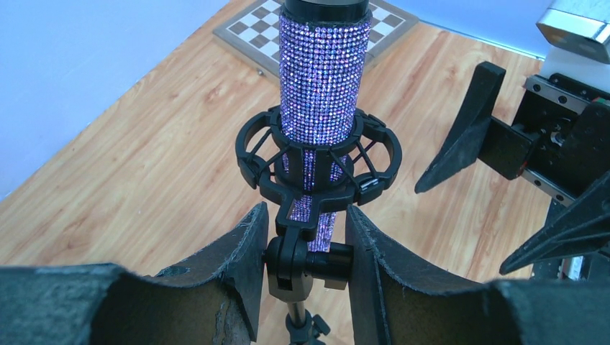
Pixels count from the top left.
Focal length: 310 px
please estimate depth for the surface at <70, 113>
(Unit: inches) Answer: 19.9 inches
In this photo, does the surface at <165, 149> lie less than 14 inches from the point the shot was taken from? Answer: no
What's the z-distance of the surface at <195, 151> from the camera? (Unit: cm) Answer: 50.0 centimeters
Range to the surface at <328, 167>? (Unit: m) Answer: 0.162 meters
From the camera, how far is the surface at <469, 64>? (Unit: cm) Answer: 56.3 centimeters
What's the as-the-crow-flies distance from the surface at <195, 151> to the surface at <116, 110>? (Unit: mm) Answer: 186 millimeters
